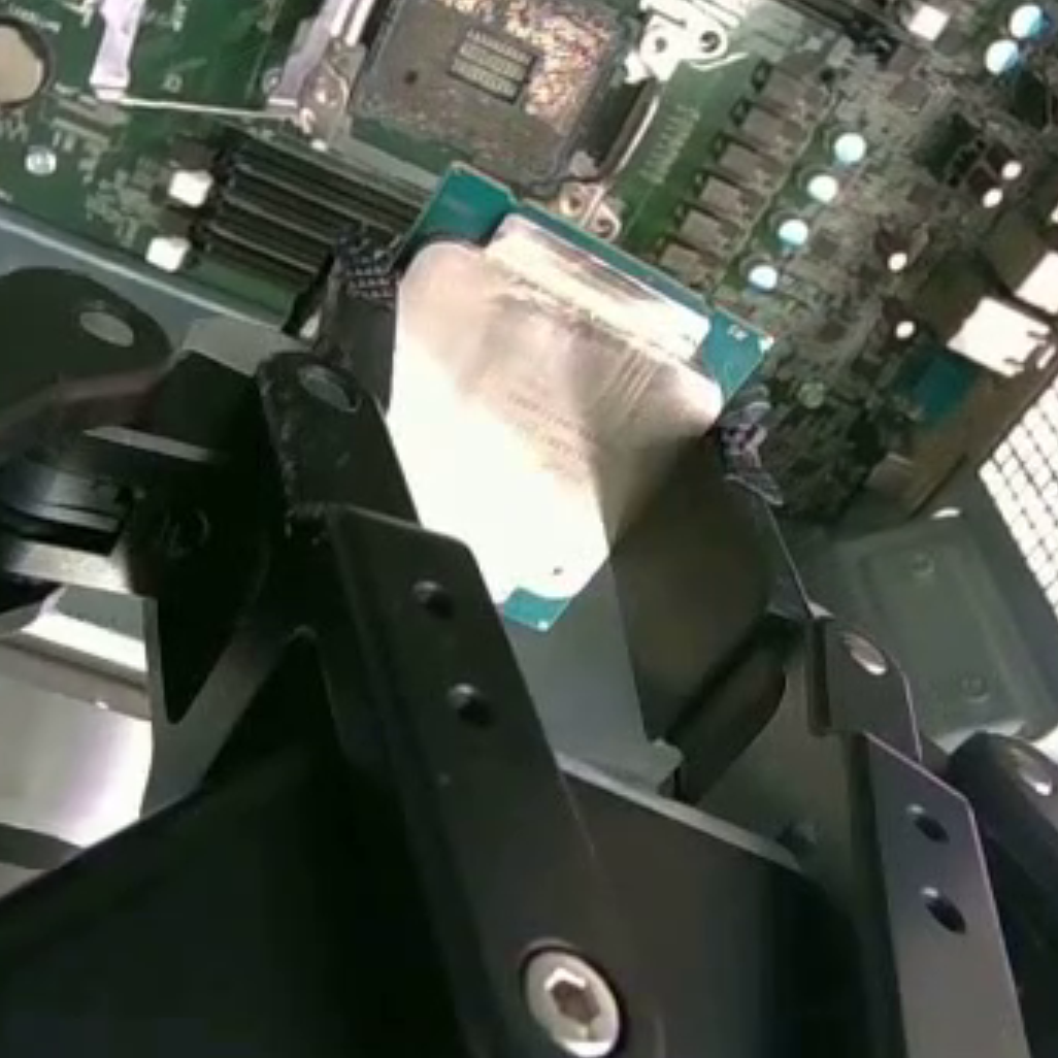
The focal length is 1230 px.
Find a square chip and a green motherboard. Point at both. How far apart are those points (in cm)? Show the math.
Square chip: at (493, 63), depth ≈ 30.9 cm
Green motherboard: at (796, 10), depth ≈ 30.0 cm
Gap in the image plane ≈ 7.5 cm
Depth gap = 30.9 - 30.0 = 0.9 cm
Straight-line distance = √(gap in the image plane² + depth gap²) = √(7.5² + 0.9²) = 7.6 cm
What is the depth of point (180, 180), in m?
0.313
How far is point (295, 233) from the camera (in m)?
0.337
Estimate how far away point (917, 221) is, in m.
0.332
